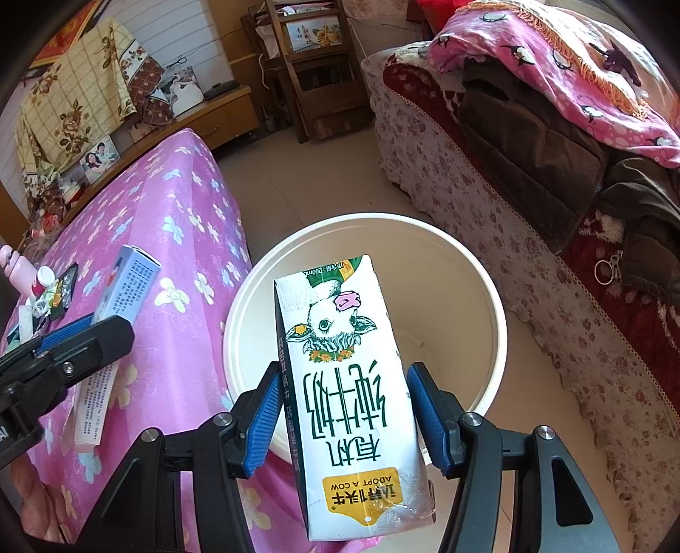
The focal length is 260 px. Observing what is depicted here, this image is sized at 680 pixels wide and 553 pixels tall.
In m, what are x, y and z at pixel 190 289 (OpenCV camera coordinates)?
(-0.139, -0.012, 0.210)

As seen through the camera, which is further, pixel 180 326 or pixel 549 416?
pixel 549 416

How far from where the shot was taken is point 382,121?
2.141 ft

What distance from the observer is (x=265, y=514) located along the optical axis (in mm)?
126

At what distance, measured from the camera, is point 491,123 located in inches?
10.83

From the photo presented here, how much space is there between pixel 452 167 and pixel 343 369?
54.4 centimetres

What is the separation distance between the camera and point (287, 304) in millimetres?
114

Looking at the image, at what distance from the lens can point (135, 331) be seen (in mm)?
156

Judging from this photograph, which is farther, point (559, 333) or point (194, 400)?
point (559, 333)

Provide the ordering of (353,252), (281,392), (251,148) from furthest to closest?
(251,148) > (353,252) > (281,392)

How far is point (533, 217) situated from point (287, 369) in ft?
1.27

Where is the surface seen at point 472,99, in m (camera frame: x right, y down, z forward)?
(0.200, -0.312, 0.276)

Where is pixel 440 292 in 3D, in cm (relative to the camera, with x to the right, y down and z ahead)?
(11.9, -1.2, 30.1)

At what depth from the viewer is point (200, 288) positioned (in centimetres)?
23.5

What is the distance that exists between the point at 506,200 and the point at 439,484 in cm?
53.5

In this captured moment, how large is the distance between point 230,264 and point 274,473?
331 mm

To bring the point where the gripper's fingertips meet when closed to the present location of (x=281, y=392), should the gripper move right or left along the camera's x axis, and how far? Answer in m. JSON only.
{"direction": "left", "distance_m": 0.027}

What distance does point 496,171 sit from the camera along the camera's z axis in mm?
317

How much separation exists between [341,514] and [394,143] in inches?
32.19

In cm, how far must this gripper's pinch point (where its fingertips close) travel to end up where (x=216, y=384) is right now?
11.7

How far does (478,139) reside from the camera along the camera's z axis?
0.31 meters

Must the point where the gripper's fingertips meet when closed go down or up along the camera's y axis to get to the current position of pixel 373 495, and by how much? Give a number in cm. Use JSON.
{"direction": "down", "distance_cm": 2.9}

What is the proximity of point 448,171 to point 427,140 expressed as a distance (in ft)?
0.30

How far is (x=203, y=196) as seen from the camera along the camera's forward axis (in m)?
0.39

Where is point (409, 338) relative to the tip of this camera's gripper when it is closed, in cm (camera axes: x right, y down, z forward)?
(11.1, 2.5, 30.1)

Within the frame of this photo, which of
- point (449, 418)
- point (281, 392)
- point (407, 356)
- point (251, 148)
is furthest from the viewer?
point (251, 148)
